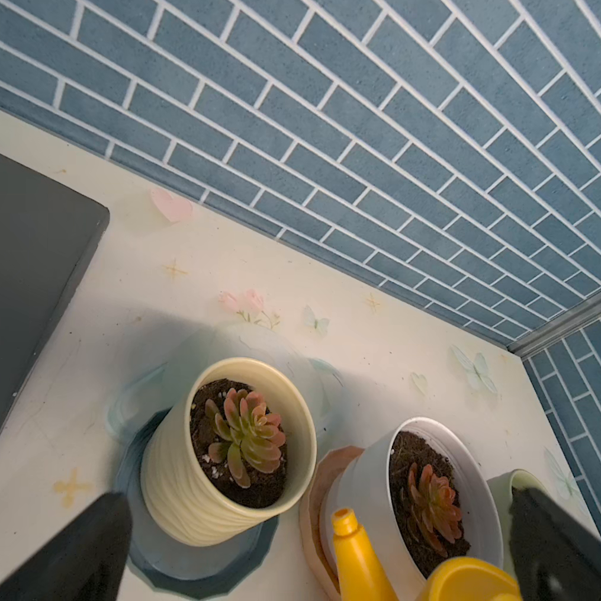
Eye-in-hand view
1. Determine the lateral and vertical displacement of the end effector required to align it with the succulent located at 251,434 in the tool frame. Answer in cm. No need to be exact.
Go 5 centimetres left and 14 centimetres down.
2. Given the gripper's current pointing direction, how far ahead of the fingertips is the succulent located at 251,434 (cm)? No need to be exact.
The succulent located at 251,434 is 14 centimetres ahead.
